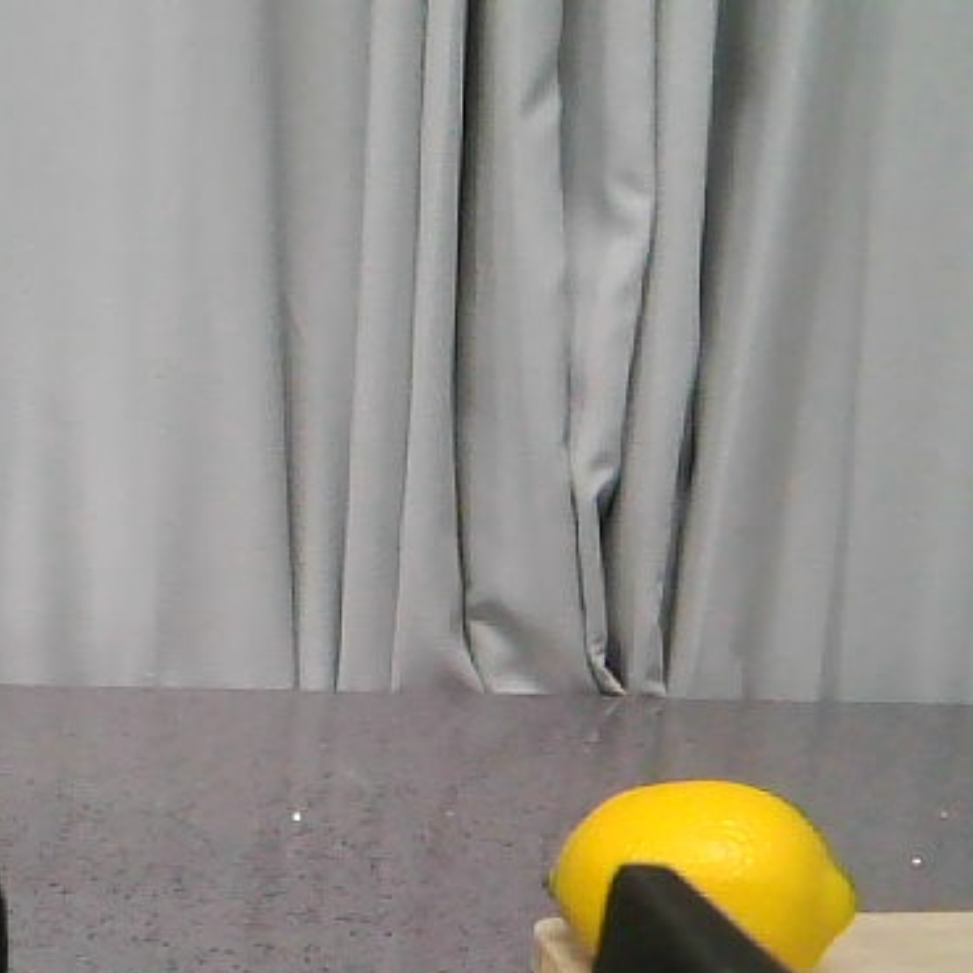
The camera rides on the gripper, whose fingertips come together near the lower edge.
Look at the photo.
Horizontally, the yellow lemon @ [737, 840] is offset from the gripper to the right.
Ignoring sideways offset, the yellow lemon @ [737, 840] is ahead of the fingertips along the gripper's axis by 24.1 cm.
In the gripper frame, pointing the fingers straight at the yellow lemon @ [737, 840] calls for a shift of 13.3 cm right and 14.0 cm down.
